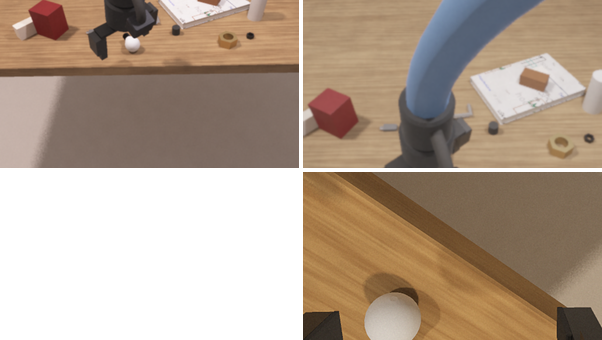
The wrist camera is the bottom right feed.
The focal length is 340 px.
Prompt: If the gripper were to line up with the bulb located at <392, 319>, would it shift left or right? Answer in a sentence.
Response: The bulb located at <392, 319> is positioned to the gripper's left.

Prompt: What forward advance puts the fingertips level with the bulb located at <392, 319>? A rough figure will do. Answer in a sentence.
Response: Only counting the approach direction, the bulb located at <392, 319> is forward of the fingertip plane by 6 cm.

